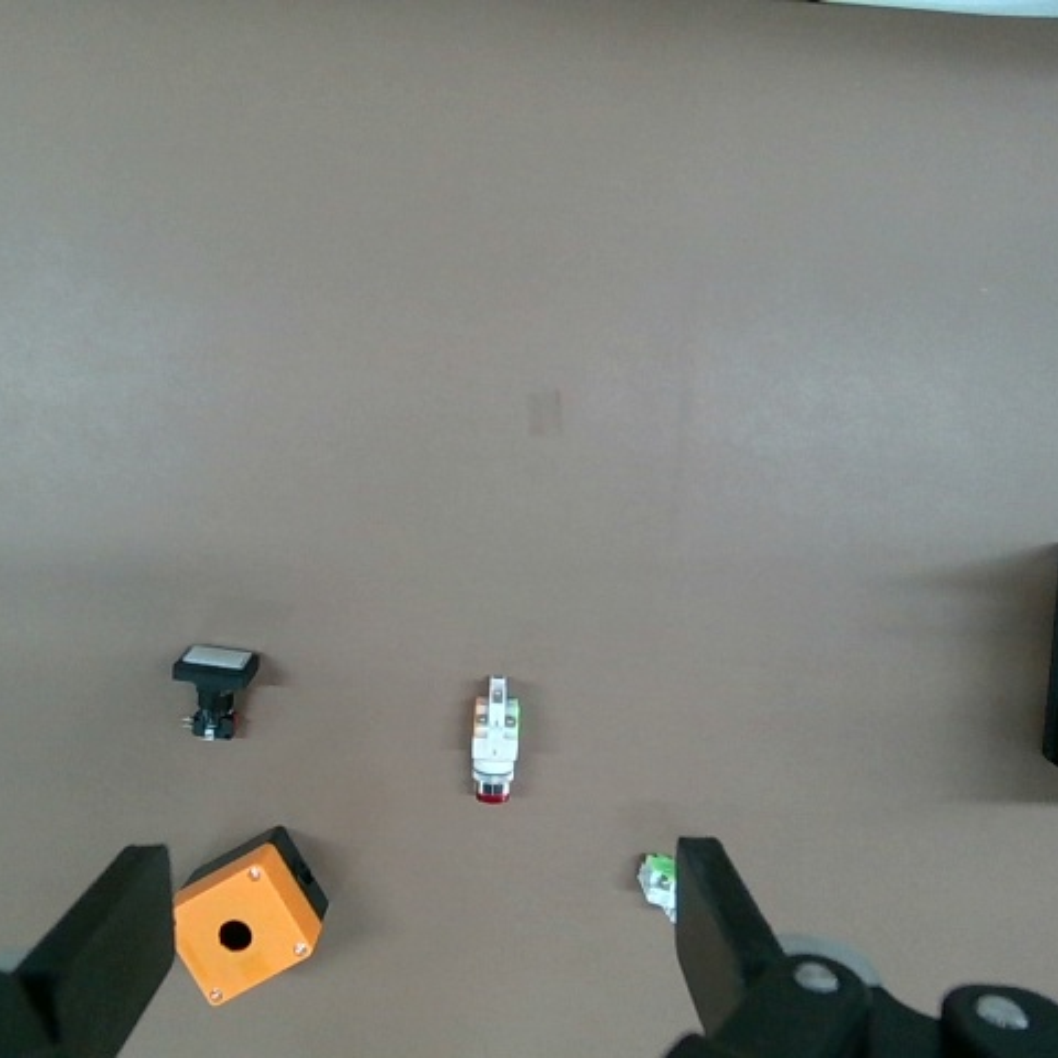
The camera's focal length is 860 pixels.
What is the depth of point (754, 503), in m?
0.59
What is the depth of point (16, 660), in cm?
59.8
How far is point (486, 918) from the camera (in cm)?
61.5
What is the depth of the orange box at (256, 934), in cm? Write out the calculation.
Real size ≈ 8.3 cm
Opposite edges: (214, 863), (279, 973)
Size in the image = √((279 - 214)² + (973 - 863)²) = 128 px
Distance = focal length · real size / size in the image = 860 · 8.3 / 128 = 55.8 cm
